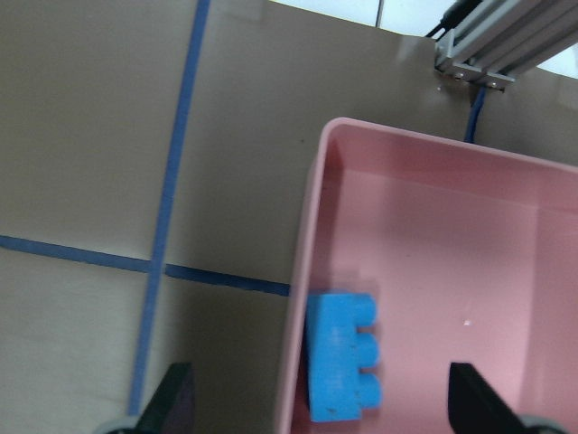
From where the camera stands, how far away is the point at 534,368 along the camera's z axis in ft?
1.22

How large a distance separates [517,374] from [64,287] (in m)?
0.39

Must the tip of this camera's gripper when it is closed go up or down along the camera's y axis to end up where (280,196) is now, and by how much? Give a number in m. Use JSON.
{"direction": "up", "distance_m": 0.076}

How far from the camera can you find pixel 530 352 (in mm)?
372

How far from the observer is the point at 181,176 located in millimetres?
345

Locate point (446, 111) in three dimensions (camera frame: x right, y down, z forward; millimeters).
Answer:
(138, -95, 372)

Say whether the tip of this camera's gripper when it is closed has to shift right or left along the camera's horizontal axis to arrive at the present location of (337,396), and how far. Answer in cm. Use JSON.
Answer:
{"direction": "right", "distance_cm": 2.2}

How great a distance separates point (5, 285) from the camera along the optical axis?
1.074 feet

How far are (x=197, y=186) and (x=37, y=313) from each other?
0.16 metres

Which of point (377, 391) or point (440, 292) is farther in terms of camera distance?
point (440, 292)

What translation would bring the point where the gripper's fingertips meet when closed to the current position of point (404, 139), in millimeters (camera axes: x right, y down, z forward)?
(60, -108, 107)

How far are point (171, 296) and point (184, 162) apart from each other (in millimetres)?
110

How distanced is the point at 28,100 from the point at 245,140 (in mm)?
174

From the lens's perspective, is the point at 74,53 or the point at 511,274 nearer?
the point at 74,53

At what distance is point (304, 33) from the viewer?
360 millimetres

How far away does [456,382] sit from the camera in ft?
0.45

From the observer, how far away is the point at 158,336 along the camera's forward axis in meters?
0.34

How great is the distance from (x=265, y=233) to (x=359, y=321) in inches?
4.11

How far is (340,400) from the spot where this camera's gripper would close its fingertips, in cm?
17.8

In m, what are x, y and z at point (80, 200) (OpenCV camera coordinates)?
(-0.169, -0.015, 0.336)

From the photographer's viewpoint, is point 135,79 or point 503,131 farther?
point 503,131

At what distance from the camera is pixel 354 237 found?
356 millimetres

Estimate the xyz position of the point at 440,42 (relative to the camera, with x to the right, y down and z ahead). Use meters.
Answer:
(0.129, -0.153, 0.363)

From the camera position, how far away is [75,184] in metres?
0.34

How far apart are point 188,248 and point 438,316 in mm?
221
